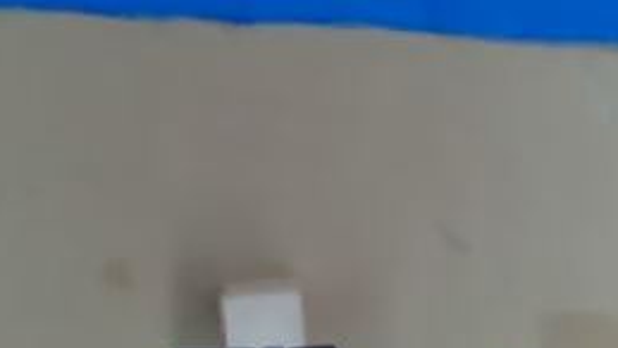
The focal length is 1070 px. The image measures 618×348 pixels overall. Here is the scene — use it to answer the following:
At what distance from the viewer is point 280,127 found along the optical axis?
442 mm

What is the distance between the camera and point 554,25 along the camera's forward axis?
0.442 metres

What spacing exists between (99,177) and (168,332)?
7.0cm

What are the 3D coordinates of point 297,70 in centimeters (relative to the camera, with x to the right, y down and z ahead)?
(-0.5, -4.3, 44.0)

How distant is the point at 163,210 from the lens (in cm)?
44.4

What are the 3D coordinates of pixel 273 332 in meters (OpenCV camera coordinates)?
(-0.014, 0.060, 0.417)

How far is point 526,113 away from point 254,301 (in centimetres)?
13.5

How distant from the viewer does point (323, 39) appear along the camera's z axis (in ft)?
1.441

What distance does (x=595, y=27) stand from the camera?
1.451ft

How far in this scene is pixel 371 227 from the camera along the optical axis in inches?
17.58

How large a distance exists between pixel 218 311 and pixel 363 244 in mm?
66

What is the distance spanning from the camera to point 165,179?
0.443 meters

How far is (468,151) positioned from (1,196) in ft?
0.635

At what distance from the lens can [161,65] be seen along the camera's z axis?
439 millimetres

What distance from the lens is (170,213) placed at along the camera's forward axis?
444mm

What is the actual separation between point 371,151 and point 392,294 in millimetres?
60

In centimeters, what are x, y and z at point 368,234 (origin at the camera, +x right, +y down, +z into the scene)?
(2.4, 2.5, 44.7)

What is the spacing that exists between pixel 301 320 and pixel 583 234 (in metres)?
0.123
